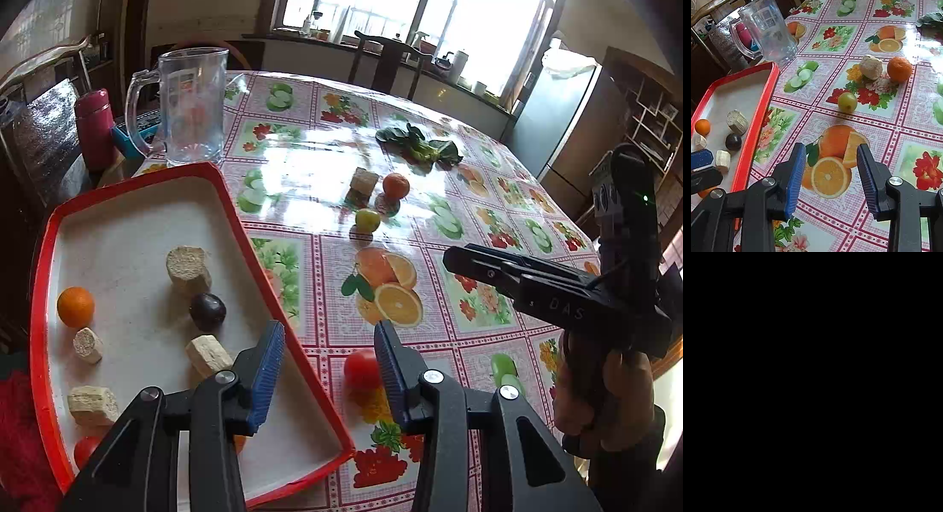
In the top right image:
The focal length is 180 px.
For a 0.02 meters opening, is the beige chunk seen at (x=871, y=67) narrow enough? Return a boolean.
false

Distance, the beige chunk seen at (x=871, y=67) to the red-rimmed tray seen at (x=761, y=117)? Answer in a sentence.
The actual distance between the beige chunk seen at (x=871, y=67) and the red-rimmed tray seen at (x=761, y=117) is close to 0.180 meters.

